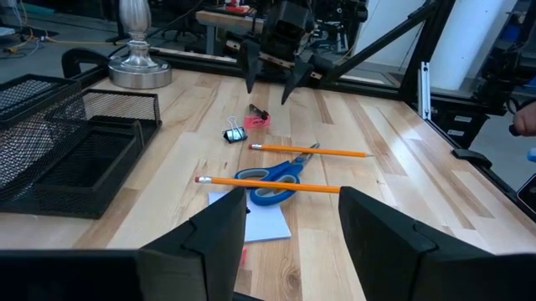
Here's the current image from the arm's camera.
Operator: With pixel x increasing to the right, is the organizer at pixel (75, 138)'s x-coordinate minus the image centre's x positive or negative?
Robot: Negative
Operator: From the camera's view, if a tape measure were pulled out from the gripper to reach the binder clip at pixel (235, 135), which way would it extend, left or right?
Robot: Left
